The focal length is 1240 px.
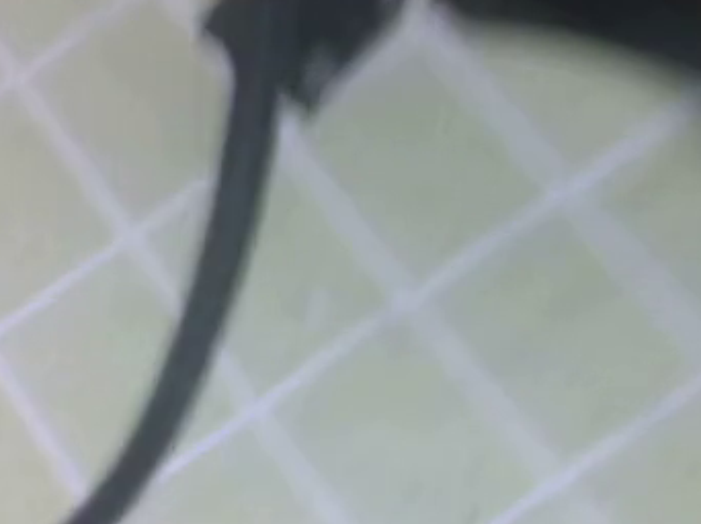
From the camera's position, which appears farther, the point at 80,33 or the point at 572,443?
the point at 80,33

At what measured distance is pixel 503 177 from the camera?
26.3cm

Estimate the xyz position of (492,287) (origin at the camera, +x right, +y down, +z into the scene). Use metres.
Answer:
(0.029, 0.005, 0.255)

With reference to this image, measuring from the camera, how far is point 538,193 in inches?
10.25

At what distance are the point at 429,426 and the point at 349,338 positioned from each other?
0.083 feet

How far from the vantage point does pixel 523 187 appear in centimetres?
26.2

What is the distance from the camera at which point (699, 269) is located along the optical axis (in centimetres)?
24.8

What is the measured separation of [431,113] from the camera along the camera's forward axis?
27.1cm

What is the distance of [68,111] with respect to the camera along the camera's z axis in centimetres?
28.7

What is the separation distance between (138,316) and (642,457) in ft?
0.360

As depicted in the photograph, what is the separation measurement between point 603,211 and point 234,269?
7.8cm

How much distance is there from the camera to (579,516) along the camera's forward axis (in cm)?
23.7

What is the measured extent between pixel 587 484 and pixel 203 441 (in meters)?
0.079

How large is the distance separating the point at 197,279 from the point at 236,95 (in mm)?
42

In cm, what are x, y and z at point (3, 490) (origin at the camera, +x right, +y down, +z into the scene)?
(-7.4, 4.9, 26.2)

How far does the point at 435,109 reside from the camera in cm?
27.2

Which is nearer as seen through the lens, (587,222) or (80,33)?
(587,222)

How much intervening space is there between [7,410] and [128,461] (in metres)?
0.030

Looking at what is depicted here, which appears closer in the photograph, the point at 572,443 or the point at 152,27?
the point at 572,443

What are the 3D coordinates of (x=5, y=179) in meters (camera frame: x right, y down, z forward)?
(-0.078, -0.019, 0.285)

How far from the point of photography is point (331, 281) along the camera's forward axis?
0.858ft
